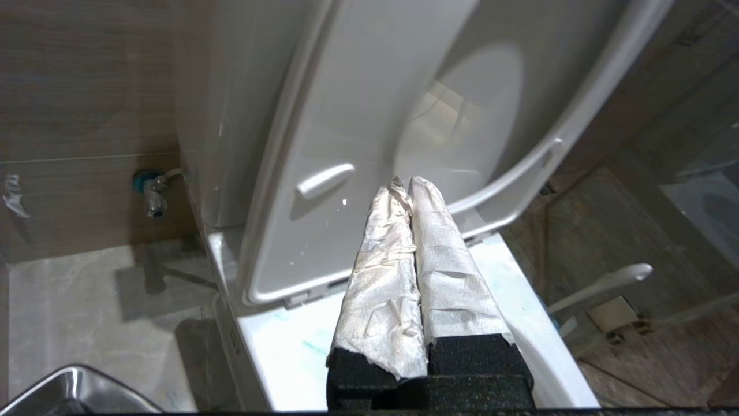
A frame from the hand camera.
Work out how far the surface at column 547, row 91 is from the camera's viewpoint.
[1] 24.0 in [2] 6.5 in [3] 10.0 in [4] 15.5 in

4

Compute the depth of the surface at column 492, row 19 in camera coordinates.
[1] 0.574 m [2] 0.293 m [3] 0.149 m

2

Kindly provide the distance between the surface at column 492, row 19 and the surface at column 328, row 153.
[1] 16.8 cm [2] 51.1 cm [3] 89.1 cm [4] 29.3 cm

1

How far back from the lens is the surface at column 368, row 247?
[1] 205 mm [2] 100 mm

2

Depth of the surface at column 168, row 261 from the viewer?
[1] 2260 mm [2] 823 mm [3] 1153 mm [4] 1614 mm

2

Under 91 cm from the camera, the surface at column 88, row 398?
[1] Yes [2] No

1

